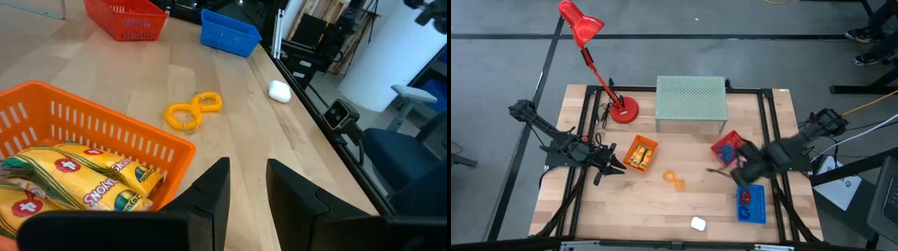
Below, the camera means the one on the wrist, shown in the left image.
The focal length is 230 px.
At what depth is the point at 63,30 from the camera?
43.3 centimetres

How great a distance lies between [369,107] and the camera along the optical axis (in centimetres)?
291.1

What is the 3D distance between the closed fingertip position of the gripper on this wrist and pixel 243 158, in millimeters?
193

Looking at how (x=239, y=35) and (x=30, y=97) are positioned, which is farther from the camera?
(x=239, y=35)

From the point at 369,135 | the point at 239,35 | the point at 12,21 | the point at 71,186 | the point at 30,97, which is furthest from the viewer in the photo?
the point at 369,135

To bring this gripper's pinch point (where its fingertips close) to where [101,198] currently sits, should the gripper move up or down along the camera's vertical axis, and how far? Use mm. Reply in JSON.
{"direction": "down", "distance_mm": 33}

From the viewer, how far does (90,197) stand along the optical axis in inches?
6.41

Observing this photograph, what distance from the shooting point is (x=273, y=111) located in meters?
0.43

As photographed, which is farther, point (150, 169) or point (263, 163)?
point (263, 163)

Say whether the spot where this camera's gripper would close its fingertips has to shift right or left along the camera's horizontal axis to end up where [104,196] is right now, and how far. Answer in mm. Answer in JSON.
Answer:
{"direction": "left", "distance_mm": 100}

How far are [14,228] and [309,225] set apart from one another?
0.20 metres

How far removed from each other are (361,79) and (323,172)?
10.050 ft

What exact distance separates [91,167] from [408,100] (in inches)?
58.82

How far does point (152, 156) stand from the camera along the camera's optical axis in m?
0.22

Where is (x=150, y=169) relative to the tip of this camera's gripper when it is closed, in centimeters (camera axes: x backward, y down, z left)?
(-11.2, 2.2, 8.4)

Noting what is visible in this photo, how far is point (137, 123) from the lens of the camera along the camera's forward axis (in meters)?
0.21

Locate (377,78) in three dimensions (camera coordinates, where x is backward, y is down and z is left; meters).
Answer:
(-2.746, -0.604, -1.859)

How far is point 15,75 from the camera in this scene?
29.4 centimetres

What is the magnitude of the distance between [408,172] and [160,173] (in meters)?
1.22

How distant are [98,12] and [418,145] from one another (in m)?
1.66

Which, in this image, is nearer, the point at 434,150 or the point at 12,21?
the point at 12,21

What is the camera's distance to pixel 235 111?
38.1 cm

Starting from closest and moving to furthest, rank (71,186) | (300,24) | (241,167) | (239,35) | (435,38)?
1. (71,186)
2. (241,167)
3. (239,35)
4. (435,38)
5. (300,24)

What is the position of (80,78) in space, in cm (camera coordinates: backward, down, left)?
(-33.2, -7.3, 21.4)

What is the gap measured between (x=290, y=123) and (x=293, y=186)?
1.163 feet

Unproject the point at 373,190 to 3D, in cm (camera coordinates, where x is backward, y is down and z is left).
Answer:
(-32.5, 9.1, -21.6)

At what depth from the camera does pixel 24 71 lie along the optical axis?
30.5 cm
